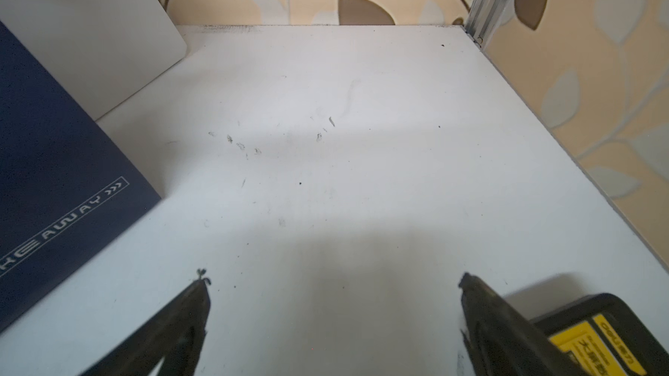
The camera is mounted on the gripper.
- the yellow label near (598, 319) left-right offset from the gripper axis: 143 millimeters right
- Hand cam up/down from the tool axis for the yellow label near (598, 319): Down
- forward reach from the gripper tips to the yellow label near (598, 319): 22 millimeters
